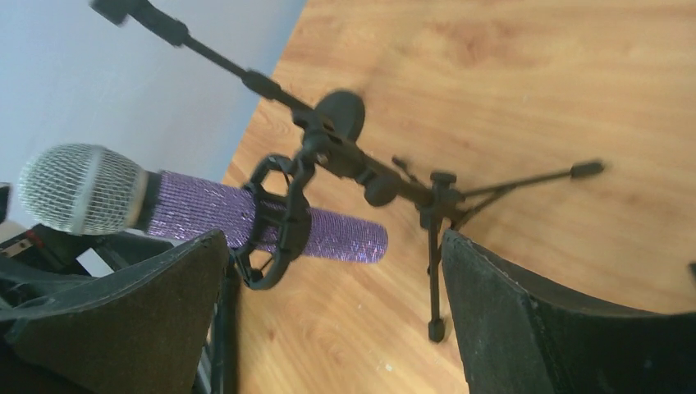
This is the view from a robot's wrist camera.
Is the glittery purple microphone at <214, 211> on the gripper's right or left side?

Left, as far as I can tell.

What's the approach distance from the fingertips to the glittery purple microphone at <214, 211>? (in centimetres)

About 4.8 cm along the axis.

